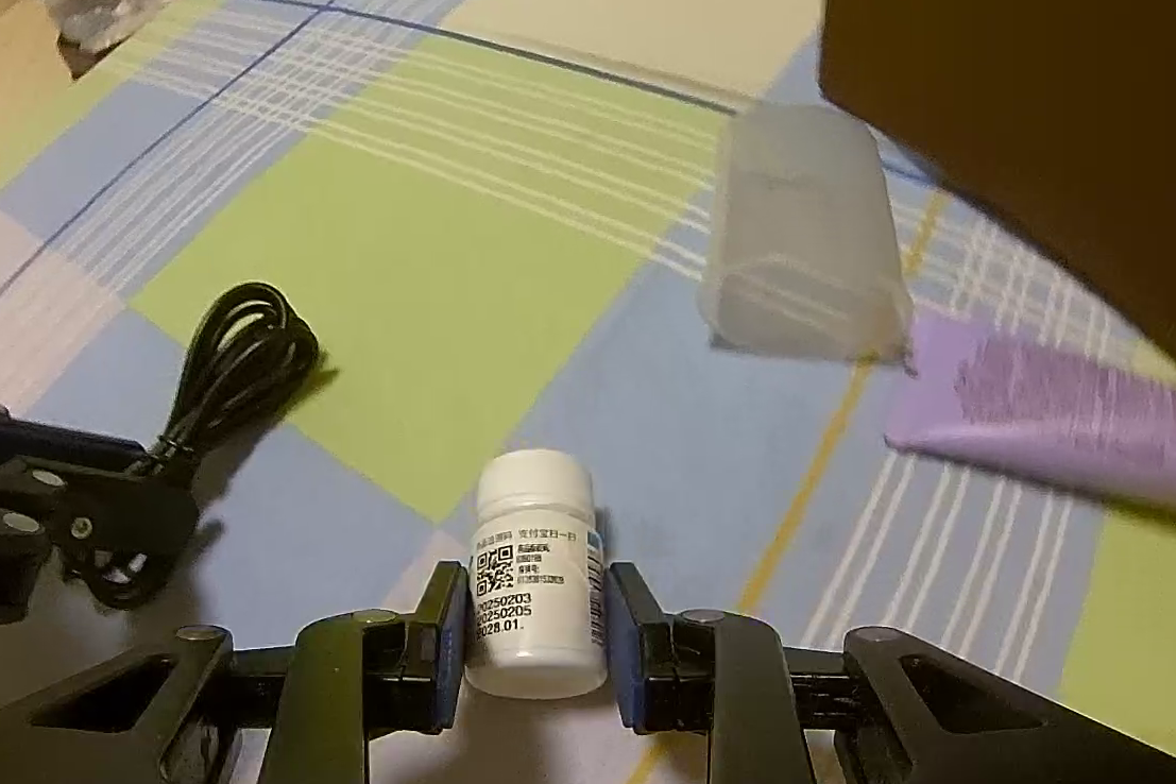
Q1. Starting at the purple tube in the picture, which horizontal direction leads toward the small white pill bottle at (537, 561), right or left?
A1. left

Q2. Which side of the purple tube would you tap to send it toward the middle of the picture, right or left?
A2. right

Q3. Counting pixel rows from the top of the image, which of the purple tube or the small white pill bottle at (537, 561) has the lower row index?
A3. the purple tube

